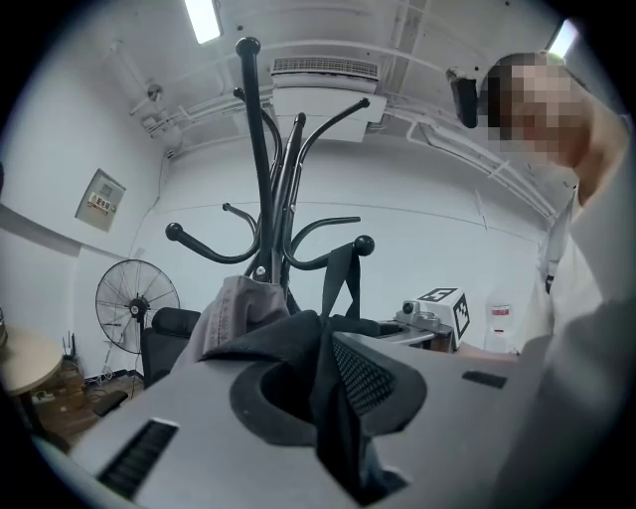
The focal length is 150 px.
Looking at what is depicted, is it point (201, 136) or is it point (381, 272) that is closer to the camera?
point (381, 272)

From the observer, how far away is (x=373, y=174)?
4.530 ft

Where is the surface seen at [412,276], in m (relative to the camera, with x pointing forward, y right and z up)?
(1.160, 0.799, -0.182)

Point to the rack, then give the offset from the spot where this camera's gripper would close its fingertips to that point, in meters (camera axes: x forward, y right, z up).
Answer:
[265,179], offset (0.042, -0.068, 0.139)

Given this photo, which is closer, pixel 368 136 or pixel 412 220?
pixel 412 220

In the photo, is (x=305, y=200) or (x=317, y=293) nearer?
(x=317, y=293)

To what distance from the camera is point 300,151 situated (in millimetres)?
245

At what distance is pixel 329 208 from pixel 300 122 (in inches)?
40.52

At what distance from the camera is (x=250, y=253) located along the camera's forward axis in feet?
0.615

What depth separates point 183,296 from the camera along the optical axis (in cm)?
110.7

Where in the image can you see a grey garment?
(234, 309)

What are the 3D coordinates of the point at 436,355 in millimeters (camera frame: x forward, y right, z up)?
(60, 64, -54)

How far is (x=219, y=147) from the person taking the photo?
4.968 feet

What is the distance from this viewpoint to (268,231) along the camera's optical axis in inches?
7.09

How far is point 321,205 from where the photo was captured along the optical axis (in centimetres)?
130.9

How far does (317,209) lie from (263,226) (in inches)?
46.69

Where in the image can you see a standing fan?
(137, 299)

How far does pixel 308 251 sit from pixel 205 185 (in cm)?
146.7

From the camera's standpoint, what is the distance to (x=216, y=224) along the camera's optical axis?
1285 mm

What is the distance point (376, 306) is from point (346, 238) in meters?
0.607
